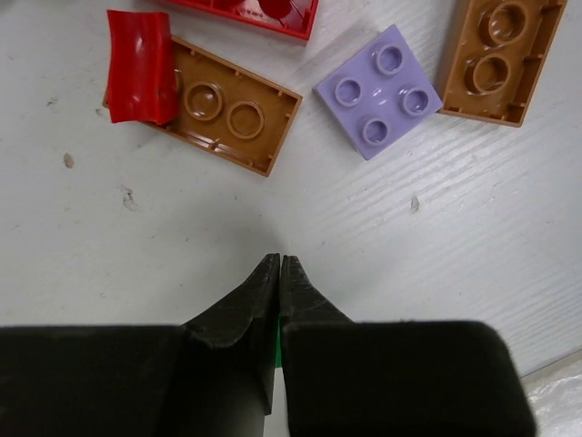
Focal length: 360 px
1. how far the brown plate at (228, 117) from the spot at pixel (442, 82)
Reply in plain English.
They're about 7.7 cm apart.
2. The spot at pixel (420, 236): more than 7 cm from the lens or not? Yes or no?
yes
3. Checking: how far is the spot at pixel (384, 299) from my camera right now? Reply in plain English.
The camera is 16.6 cm from the spot at pixel (384, 299).
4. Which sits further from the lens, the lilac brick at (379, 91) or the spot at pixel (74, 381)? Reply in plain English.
Probably the lilac brick at (379, 91).
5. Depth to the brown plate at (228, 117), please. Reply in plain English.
12.5 cm.
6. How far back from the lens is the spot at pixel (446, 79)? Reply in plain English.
Close to 12.4 cm.
